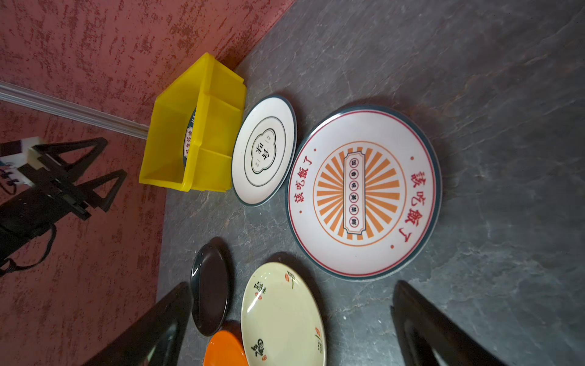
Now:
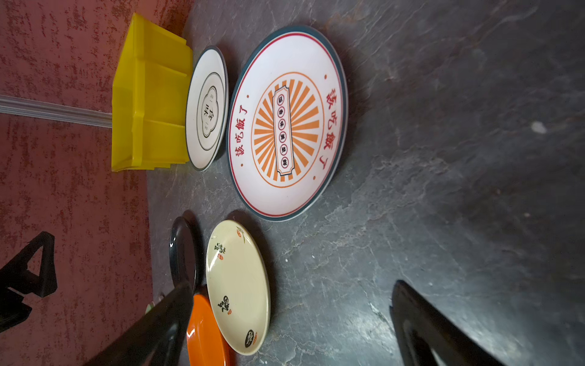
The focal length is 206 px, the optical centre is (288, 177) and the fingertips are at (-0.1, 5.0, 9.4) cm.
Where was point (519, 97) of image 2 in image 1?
out of view
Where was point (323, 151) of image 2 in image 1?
[404, 224]
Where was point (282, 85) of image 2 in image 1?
[357, 150]
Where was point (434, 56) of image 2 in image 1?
[530, 170]
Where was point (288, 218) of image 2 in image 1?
[357, 279]
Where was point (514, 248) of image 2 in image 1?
out of view
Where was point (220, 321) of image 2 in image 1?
[252, 365]
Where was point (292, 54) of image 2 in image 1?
[373, 127]
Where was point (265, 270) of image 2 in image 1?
[323, 326]
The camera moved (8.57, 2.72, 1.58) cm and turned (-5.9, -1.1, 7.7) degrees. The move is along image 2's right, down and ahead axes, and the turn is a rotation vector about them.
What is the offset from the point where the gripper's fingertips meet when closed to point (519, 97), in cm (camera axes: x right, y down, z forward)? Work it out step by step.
Match in image 1: out of view, so can't triangulate
Depth ~ 10.4 cm
Right of the camera ~ 11.7 cm
Down from the camera ~ -3.8 cm
From the fingertips = (right, down, depth) - fingertips = (11.7, -3.8, 10.4) - (-0.1, 5.0, 9.4) = (11.8, -8.8, 1.0) cm
Between the fingers? no
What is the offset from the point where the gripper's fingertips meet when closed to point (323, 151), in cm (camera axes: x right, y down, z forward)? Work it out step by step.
Match in image 1: (404, 224)
Lens distortion: small
Corrected for the turn = (404, 224) rotated by (5.9, 1.1, -7.7) degrees = (411, 187)
Disparity in x = 411 - 323 = 88 px
Pixels from centre = 411 - 288 = 123 px
Depth = (focal length * move right - pixels from centre * move ahead) / disparity = (206 * 8.57 - 123 * 1.58) / 88 = (1765.42 - 194.34) / 88 = 1571.08 / 88 = 17.9 cm
Right of the camera = (x - centre x) * depth / focal length = (323 - 288) * 17.9 / 206 = 3.0 cm
Down from the camera = (y - centre y) * depth / focal length = (151 - 177) * 17.9 / 206 = -2.3 cm
From the fingertips = (right, down, depth) - fingertips = (3.0, -2.3, 17.9) - (-0.1, 5.0, 9.4) = (3.1, -7.3, 8.5) cm
Between the fingers? no
